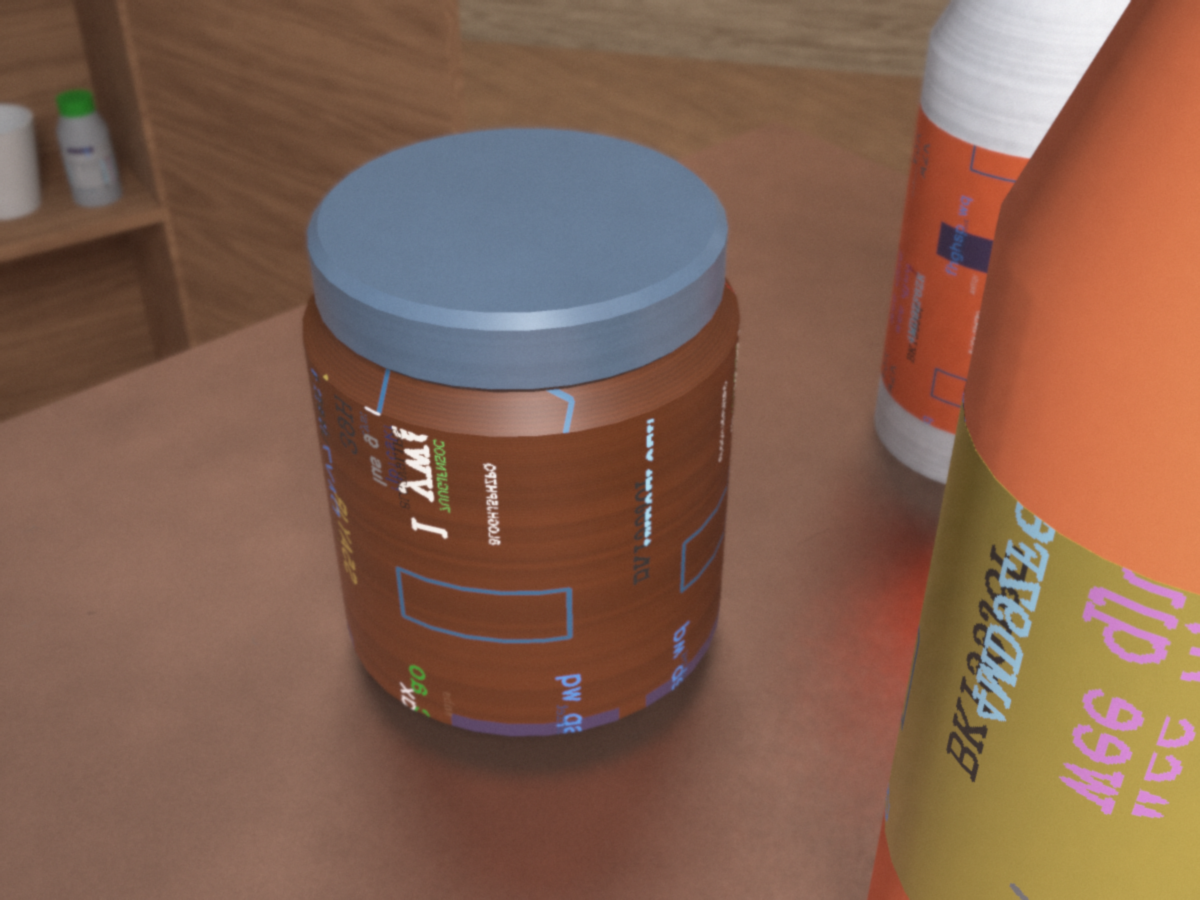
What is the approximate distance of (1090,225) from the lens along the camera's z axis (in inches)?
5.14

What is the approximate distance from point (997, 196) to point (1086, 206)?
6.47 inches

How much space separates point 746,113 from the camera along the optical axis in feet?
9.038

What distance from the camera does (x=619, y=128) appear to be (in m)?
2.697

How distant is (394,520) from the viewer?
23.9 cm

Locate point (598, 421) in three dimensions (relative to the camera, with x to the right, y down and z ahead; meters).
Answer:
(0.000, -0.005, 0.222)

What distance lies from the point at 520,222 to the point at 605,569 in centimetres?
6.2

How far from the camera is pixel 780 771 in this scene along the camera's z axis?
263mm

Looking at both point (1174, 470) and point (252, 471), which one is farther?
point (252, 471)

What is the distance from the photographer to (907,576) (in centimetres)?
30.8

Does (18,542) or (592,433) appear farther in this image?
(18,542)

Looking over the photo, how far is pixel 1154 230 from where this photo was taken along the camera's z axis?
0.409ft

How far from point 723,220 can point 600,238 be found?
2.3 cm

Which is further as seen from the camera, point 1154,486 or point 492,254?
point 492,254

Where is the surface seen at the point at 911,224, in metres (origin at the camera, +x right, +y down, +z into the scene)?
(0.071, -0.052, 0.313)

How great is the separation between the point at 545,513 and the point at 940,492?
137 mm

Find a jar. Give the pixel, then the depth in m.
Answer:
[524, 422], 0.220 m

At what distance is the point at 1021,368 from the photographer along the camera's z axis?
141 mm
